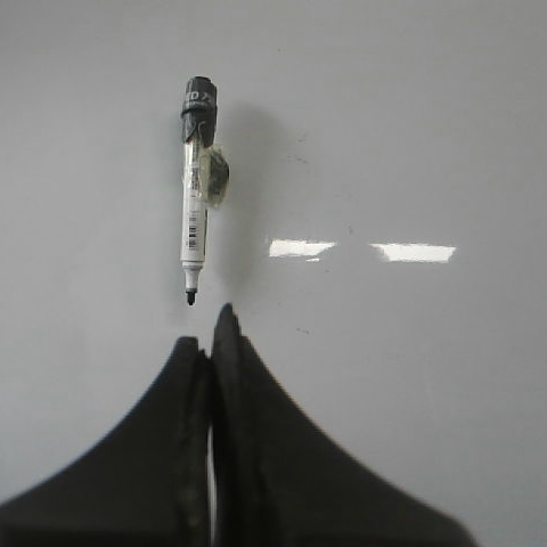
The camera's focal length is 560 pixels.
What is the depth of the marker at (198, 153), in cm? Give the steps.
True size: about 12.8 cm
Opposite edges: (197, 290), (199, 76)
Size in the image = sqrt((199 - 197)^2 + (290 - 76)^2) = 214 px
Distance from the camera = focal length * true size / size in the image = 560 * 12.8 / 214 = 33.5 cm
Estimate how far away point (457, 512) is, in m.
0.34
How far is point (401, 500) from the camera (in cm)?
6.5
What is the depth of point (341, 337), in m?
0.35
